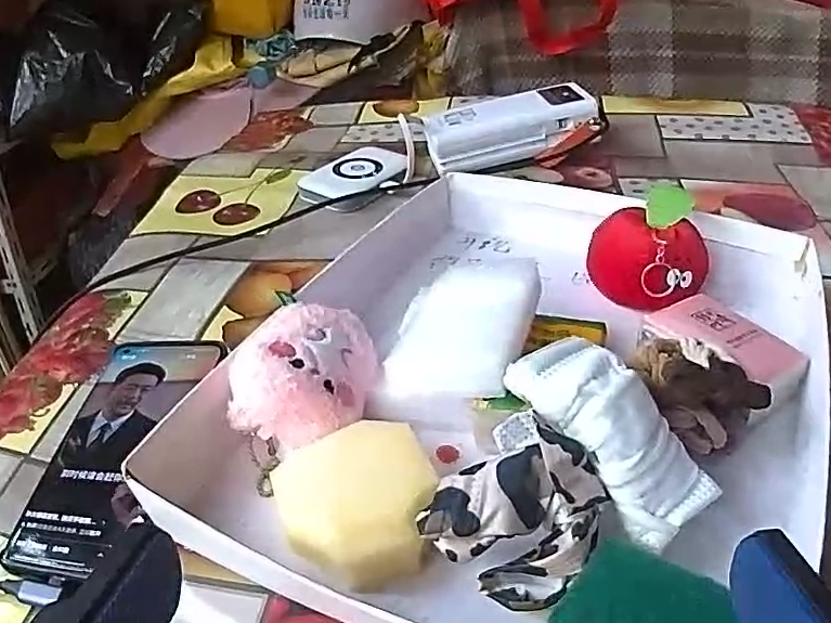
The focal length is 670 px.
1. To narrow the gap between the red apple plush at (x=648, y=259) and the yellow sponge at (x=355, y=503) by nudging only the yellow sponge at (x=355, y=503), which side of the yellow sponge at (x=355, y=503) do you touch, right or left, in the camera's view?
Left.
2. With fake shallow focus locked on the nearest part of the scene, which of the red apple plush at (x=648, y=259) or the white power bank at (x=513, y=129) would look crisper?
The red apple plush.
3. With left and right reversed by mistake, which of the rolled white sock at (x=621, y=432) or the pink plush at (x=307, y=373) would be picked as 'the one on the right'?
The pink plush.
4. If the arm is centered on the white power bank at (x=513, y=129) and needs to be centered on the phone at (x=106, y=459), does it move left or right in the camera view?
Left.
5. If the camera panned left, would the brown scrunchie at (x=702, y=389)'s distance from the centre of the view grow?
Yes.
